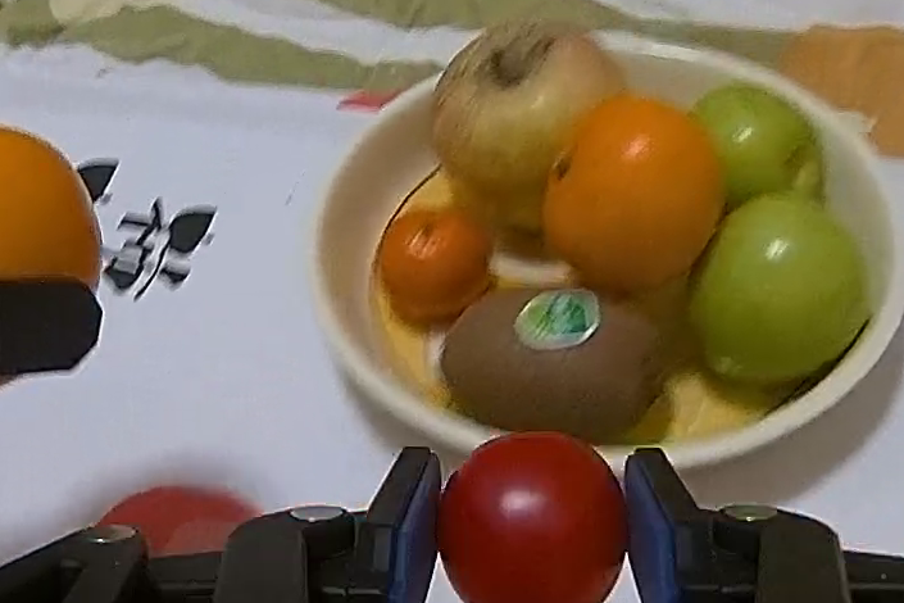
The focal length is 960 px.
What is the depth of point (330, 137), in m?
0.409
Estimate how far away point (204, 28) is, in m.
0.831
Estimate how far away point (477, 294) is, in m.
0.313
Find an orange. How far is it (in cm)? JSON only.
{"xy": [635, 193], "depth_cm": 26.5}
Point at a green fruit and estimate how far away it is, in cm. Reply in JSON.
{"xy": [777, 303], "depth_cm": 26.4}
